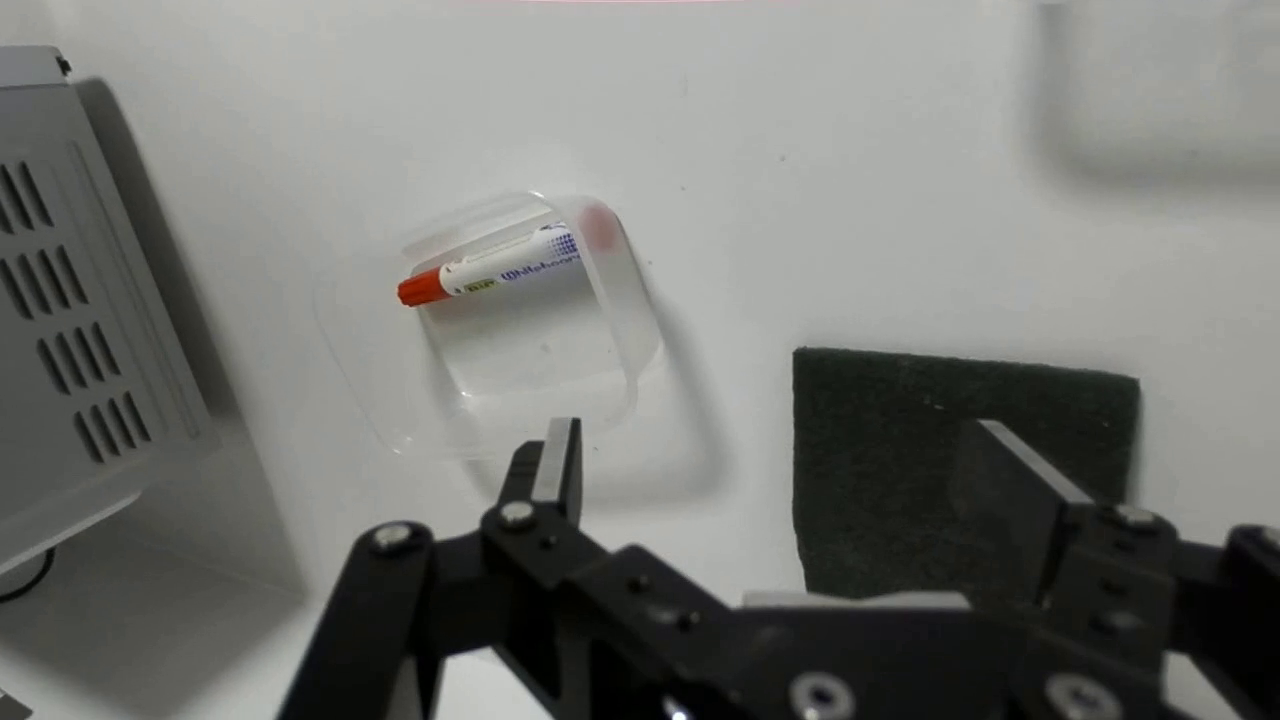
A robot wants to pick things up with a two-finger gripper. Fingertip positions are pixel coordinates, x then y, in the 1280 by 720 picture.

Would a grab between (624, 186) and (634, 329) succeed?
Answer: No

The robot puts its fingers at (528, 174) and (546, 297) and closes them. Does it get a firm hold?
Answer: Yes

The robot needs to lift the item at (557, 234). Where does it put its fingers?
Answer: [[508, 208], [529, 290]]

